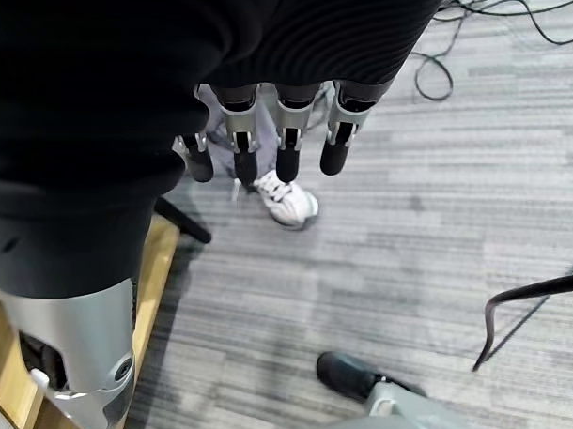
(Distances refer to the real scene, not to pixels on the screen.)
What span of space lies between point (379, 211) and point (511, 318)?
0.313 meters

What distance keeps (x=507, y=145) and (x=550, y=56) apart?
0.276 m

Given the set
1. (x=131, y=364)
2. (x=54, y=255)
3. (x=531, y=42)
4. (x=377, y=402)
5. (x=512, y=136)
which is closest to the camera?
(x=54, y=255)

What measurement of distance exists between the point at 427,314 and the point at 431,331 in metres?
0.031

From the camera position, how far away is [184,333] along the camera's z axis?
679 mm

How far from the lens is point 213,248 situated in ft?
2.454

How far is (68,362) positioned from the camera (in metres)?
0.072

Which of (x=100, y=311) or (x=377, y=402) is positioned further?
(x=377, y=402)

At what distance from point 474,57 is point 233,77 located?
0.932 meters

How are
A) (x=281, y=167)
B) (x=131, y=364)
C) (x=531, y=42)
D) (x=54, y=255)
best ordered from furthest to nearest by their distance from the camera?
(x=531, y=42) → (x=281, y=167) → (x=131, y=364) → (x=54, y=255)

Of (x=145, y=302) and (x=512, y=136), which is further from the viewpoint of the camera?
(x=512, y=136)

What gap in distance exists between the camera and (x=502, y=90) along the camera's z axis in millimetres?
745

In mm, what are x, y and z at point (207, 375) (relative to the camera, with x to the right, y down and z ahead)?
(-175, 358, 632)

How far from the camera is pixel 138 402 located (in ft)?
2.102

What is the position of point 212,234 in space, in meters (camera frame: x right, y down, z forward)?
(-0.193, 0.052, 0.765)

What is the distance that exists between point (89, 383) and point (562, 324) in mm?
722

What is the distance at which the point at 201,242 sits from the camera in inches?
29.98

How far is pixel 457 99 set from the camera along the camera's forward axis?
761mm

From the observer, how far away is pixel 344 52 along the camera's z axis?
0.274 feet

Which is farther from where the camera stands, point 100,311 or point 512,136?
point 512,136

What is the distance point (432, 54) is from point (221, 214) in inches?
27.71

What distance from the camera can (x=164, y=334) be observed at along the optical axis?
2.260ft

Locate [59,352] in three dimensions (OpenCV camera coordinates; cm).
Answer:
(-5.7, 3.5, 7.0)
